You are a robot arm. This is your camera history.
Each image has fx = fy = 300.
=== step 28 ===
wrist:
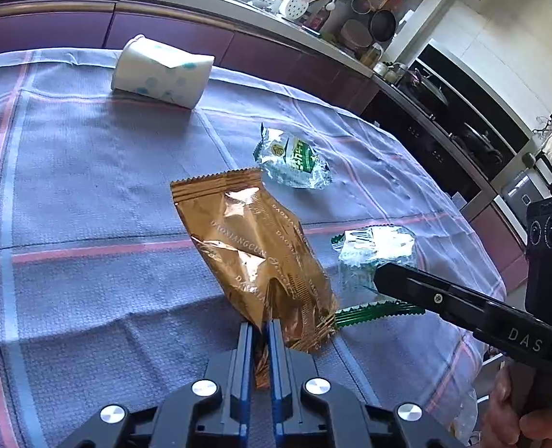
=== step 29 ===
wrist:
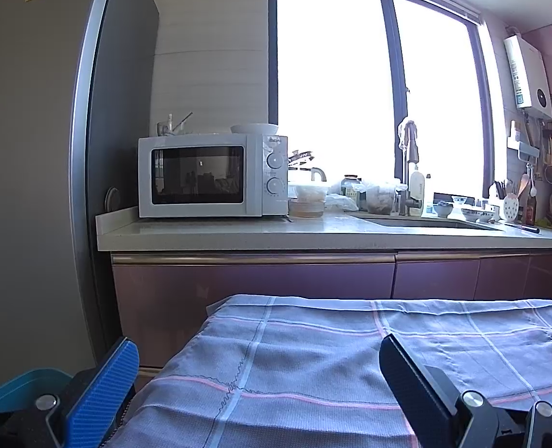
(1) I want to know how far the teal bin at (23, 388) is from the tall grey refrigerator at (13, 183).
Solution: About 48.3 centimeters apart.
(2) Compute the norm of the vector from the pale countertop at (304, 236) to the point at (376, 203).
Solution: That's roughly 67.5 centimeters.
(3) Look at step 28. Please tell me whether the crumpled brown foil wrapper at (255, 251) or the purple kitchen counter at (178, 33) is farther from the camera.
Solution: The purple kitchen counter, by depth.
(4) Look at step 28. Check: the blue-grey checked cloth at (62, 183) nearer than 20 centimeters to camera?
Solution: yes
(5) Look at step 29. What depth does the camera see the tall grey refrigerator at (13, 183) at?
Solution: I'd estimate 49.1 centimeters.
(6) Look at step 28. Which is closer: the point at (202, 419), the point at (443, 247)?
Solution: The point at (202, 419), I think.
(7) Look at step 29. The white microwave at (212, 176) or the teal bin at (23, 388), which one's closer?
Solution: Should be the teal bin.
